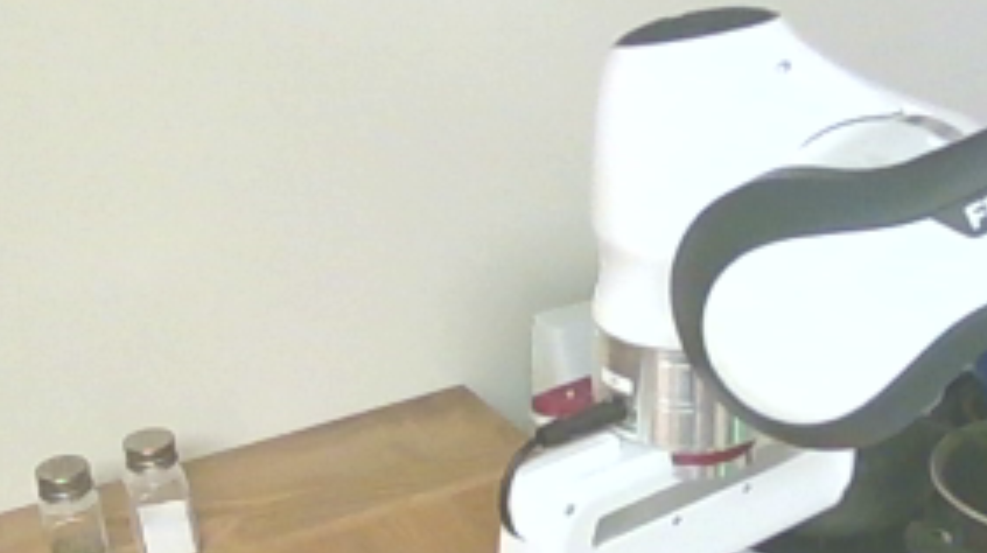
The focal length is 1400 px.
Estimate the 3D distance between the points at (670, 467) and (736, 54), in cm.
18.3
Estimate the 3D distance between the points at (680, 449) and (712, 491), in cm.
5.3
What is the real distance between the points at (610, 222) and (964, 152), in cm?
17.7
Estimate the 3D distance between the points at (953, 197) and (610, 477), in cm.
21.7
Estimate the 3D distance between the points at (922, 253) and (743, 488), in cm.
23.6
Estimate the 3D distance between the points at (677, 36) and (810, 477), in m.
0.24
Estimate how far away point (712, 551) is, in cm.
65.4
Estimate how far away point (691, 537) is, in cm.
64.2
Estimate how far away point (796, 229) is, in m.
0.45
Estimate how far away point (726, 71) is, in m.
0.54
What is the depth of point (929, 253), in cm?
44.0
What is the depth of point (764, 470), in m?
0.67
